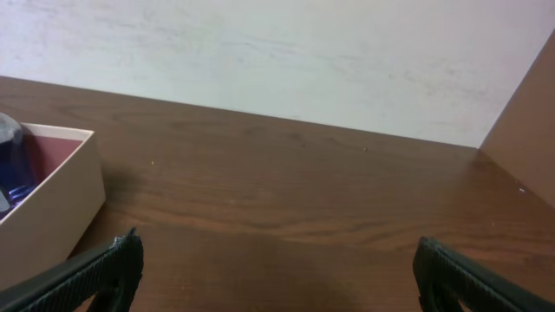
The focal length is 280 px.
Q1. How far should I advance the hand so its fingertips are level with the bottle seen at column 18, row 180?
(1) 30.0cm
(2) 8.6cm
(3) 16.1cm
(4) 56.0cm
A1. 3

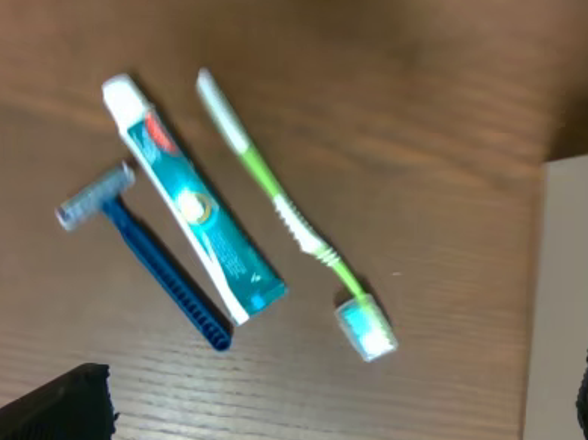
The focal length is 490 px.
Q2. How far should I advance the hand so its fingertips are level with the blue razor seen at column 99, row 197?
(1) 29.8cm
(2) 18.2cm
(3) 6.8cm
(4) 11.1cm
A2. 2

